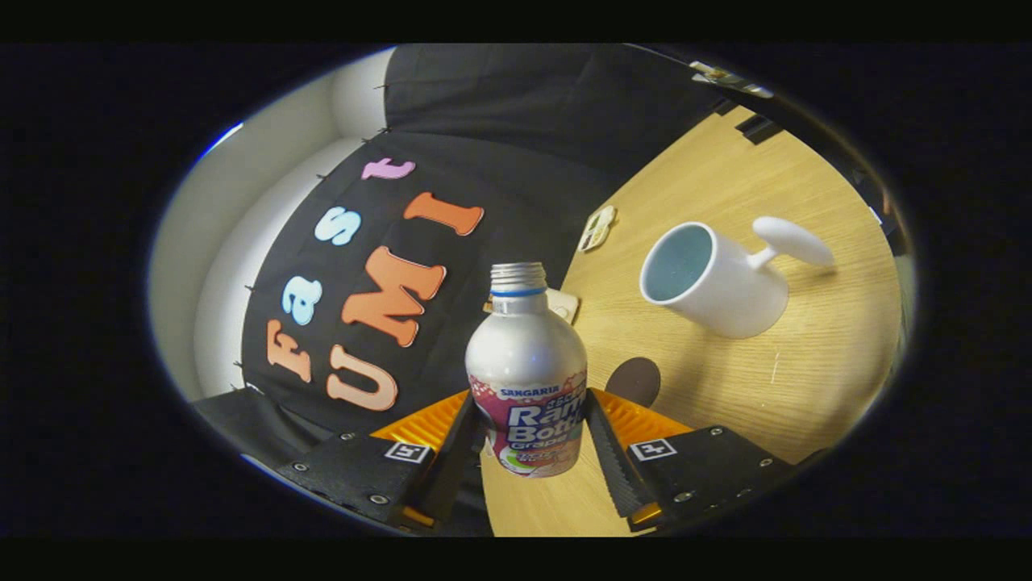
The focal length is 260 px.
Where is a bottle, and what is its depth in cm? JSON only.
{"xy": [526, 379], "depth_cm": 10.3}
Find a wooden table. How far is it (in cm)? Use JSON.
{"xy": [726, 387], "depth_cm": 13.7}
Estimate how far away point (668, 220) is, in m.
0.297
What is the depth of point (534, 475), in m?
0.120
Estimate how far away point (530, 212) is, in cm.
83.3
